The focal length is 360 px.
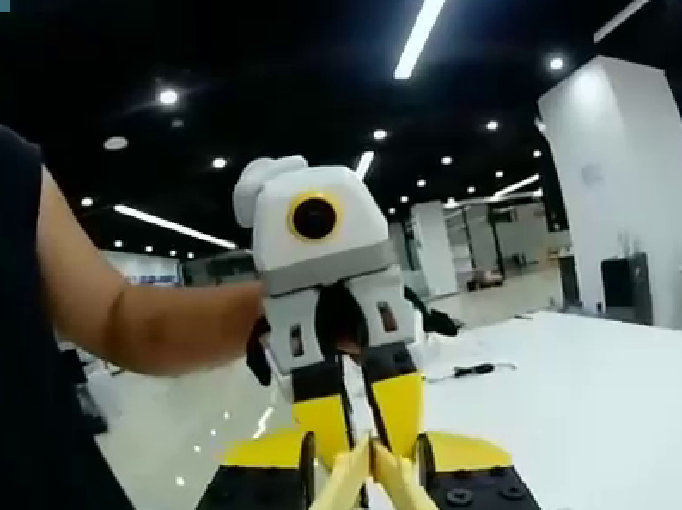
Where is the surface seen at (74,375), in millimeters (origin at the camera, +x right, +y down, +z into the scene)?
(-2739, 1161, 2817)

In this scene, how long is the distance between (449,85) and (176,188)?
138.08 inches

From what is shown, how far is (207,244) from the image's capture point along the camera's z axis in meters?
5.351

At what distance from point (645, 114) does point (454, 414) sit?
2.968 meters

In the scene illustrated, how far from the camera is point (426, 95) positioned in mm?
3251

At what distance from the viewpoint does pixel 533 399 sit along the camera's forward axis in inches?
31.34

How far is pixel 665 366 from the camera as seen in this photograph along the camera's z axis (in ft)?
2.161

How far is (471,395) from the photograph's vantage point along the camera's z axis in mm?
937

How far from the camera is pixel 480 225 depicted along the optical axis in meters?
5.063

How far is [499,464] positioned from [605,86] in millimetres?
3245

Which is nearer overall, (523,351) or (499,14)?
(523,351)

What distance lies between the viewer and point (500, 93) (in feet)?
10.602

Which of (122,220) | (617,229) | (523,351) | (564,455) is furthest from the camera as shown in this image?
(122,220)

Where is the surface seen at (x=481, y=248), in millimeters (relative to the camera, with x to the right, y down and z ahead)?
(2062, -115, 5068)

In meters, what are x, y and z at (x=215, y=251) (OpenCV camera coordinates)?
(-1.956, -0.067, 5.442)

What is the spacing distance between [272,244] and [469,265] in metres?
5.297

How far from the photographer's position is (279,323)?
0.633 ft

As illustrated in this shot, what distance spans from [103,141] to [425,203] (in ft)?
14.188

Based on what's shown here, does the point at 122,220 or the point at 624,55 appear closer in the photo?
the point at 624,55

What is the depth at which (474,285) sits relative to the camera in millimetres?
5092

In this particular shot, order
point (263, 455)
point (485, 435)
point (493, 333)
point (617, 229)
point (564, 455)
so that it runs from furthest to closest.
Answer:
point (617, 229) → point (493, 333) → point (485, 435) → point (564, 455) → point (263, 455)

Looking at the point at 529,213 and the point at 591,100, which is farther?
the point at 529,213

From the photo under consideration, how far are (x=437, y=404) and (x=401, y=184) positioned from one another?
4.242 metres
